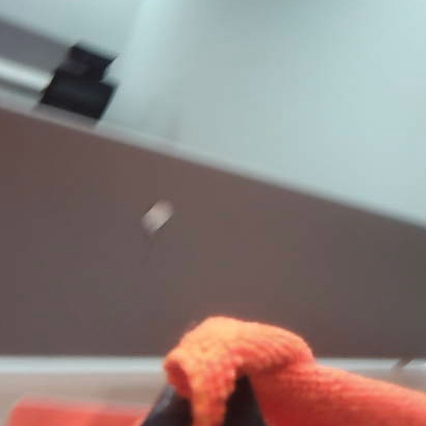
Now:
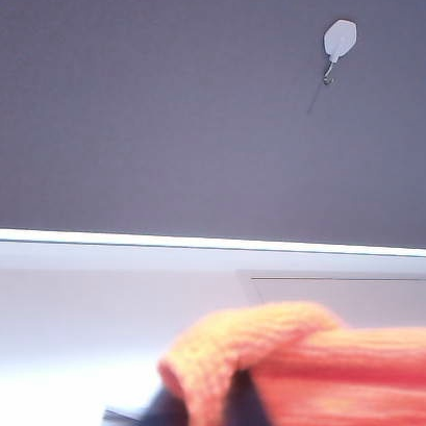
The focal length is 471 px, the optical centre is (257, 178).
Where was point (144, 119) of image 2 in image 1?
[4, 276]
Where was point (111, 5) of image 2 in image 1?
out of view
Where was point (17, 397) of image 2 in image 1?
out of view
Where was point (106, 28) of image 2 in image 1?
out of view
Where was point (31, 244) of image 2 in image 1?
out of view
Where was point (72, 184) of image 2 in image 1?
out of view
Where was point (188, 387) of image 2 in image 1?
on the gripper
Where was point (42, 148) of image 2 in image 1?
out of view
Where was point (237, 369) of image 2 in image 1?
on the gripper
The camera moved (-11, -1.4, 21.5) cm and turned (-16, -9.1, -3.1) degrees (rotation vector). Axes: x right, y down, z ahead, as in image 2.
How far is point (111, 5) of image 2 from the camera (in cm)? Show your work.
In image 1: out of view, so can't triangulate
Estimated depth ≈ 31.9 cm
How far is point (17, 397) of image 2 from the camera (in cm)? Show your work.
In image 1: out of view, so can't triangulate
Estimated depth ≈ 30.7 cm
